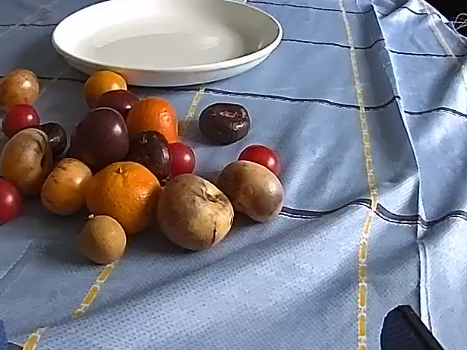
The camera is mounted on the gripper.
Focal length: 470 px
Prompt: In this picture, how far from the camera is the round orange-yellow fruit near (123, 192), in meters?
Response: ~0.279 m

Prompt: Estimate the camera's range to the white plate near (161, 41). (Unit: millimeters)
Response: ~557 mm

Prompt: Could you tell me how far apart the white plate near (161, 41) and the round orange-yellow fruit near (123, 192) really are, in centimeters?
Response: ~33.0 cm

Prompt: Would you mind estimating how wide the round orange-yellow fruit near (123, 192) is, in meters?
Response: ~0.043 m

